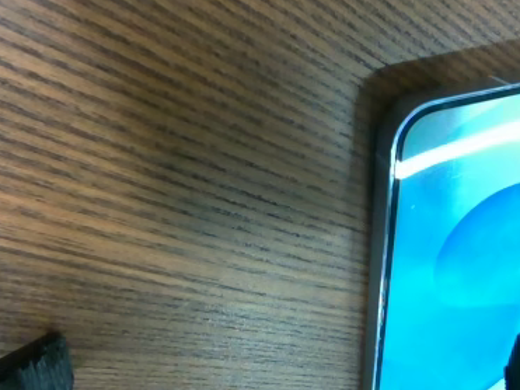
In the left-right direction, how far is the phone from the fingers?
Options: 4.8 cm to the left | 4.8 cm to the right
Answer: 4.8 cm to the right
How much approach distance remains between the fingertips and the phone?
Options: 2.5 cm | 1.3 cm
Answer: 2.5 cm
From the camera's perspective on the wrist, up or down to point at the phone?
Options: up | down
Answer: up
